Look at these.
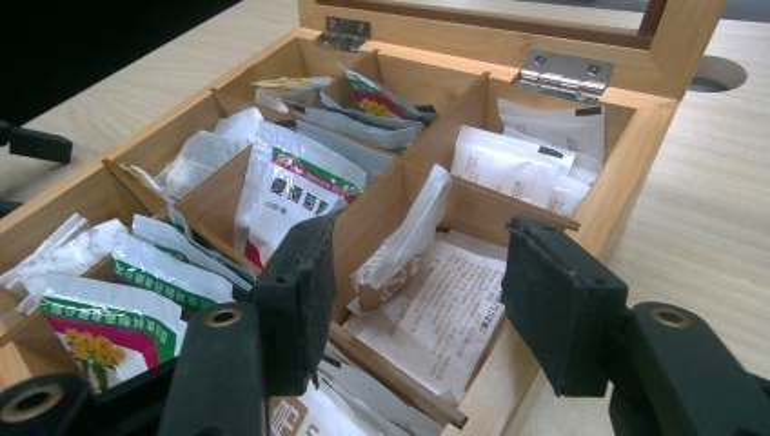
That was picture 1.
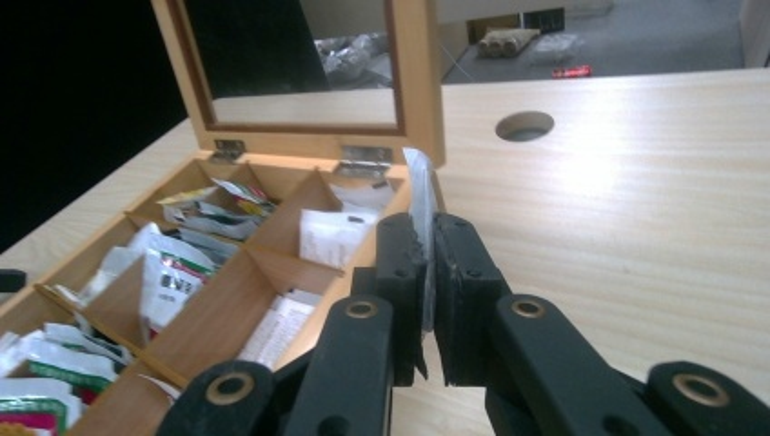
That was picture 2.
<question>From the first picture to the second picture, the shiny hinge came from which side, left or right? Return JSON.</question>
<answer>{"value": "right"}</answer>
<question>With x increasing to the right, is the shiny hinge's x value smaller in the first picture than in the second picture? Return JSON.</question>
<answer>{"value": "no"}</answer>
